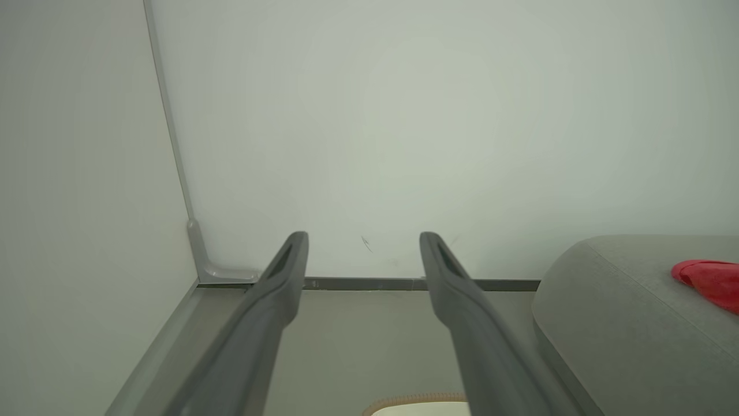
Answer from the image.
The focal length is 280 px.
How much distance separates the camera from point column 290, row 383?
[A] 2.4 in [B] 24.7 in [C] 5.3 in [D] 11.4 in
B
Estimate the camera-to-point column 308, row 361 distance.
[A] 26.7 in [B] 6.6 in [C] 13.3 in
A
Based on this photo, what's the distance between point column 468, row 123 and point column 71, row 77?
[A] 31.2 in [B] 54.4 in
A
